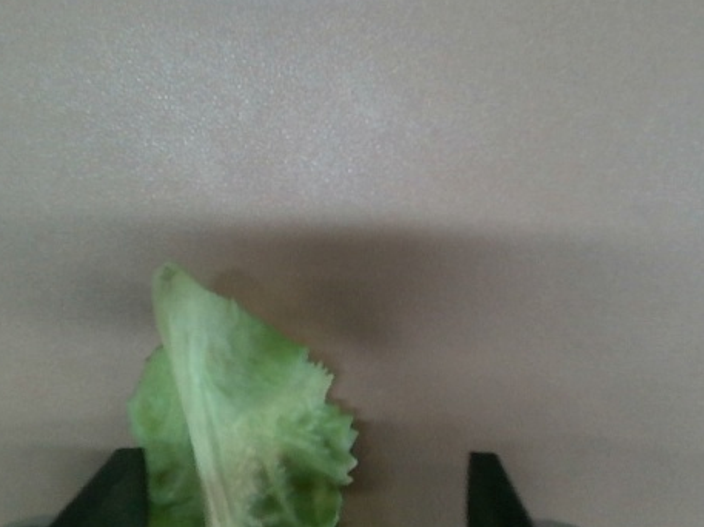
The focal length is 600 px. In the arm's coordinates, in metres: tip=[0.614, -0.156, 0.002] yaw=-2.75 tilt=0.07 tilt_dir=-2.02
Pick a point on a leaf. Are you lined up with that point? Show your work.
Leaf: pixel (247, 496)
Where the gripper would land: (312, 470)
Gap right in the picture ≈ -0.016 m
Gap up in the picture ≈ 0.001 m
Picture right, in the arm's axes = (cos(yaw), sin(yaw)) = (cos(-2.75), sin(-2.75)) = (-0.924, -0.382)
Picture up, in the arm's axes = (-sin(yaw), cos(yaw)) = (0.382, -0.924)
Move = gap right · picture right + gap up · picture up = -0.016 · (-0.924, -0.382) + 0.001 · (0.382, -0.924) = (0.015, 0.005) m
New position = tip + move = (0.614, -0.156) + (0.015, 0.005) = (0.629, -0.151) m
Length of the move = √(0.015² + 0.005²) = 0.016 m
Lined up (within 0.02 m)? 0.016 < 0.02, so yes
